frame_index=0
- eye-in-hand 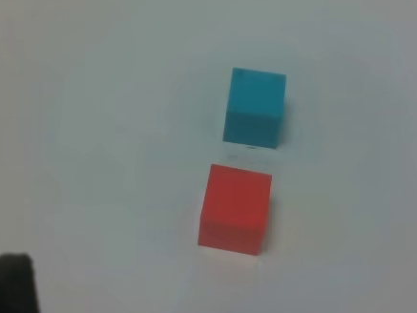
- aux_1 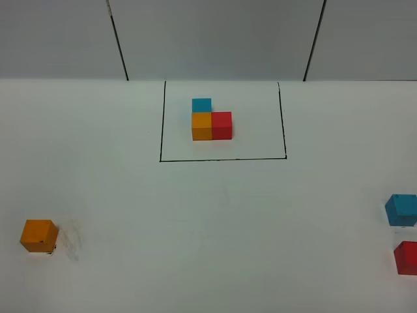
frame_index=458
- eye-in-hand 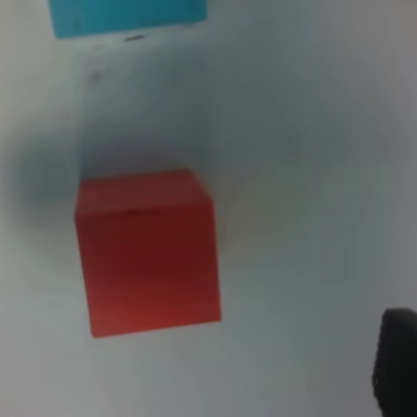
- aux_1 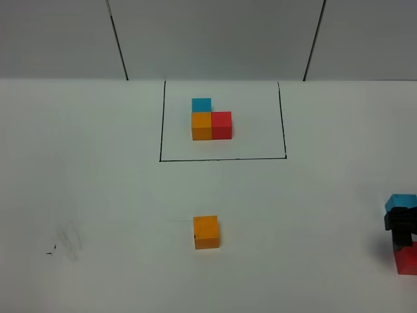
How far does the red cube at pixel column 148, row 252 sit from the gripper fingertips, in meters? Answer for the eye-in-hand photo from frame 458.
The gap is 0.038 m.
